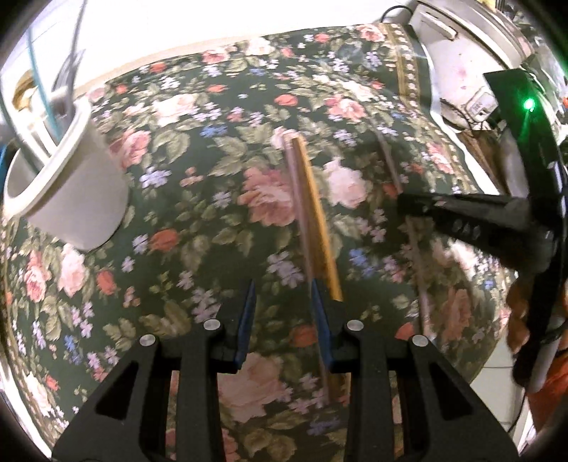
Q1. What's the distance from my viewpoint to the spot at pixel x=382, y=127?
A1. 9.3 in

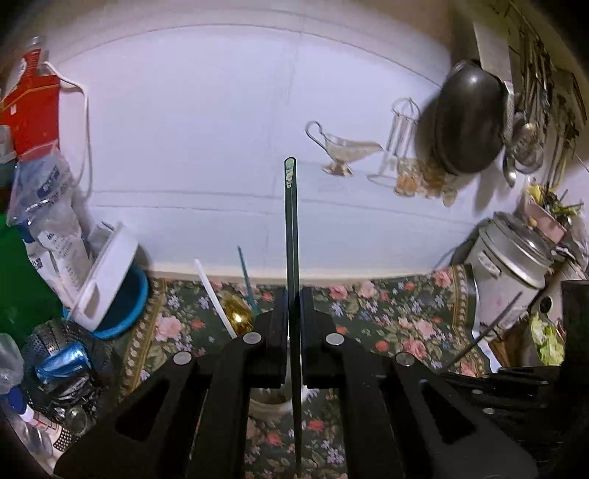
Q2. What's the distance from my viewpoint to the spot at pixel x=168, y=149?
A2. 11.1 in

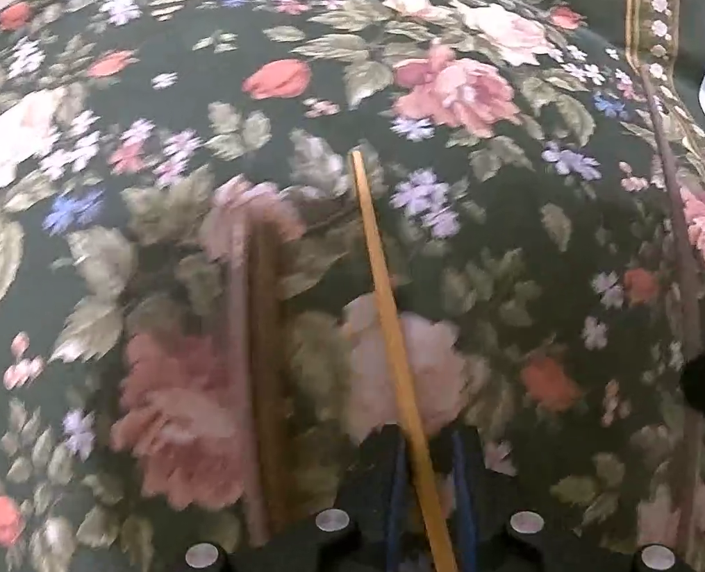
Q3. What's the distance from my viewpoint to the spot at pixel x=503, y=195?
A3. 5.9 in

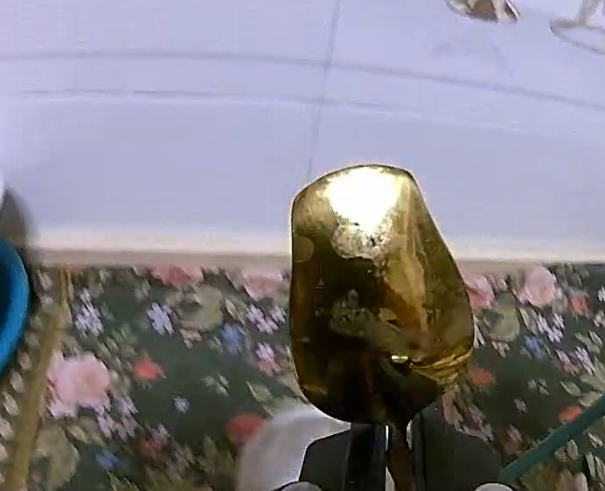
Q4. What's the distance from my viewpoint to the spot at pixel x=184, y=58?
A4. 13.4 in

